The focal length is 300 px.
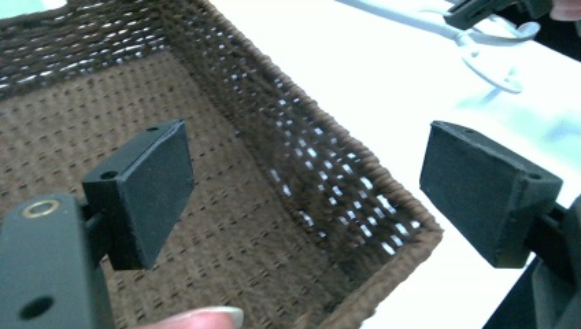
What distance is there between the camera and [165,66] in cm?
35.3

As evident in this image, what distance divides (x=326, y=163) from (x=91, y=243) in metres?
0.138

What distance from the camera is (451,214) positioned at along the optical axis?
89 millimetres

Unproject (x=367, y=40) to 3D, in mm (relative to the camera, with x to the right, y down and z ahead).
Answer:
(117, -188, 448)

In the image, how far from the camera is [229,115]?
30.7 cm

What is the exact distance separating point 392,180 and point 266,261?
12.9 cm

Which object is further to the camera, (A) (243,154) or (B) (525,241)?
(A) (243,154)

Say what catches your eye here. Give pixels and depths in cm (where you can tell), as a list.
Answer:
- hanger (429,25)
- basket (288,170): 24.0 cm

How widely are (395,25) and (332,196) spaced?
41.0 cm

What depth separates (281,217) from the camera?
25.5cm

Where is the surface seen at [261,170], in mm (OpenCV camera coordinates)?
(-28, 6, 280)

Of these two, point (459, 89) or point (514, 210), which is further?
point (459, 89)

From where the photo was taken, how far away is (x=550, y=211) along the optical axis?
0.068 m

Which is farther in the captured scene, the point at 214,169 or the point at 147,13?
the point at 147,13

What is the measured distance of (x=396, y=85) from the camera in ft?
1.279

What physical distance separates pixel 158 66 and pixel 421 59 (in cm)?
36.0

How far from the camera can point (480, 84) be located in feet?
1.358

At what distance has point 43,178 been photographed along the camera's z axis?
253mm
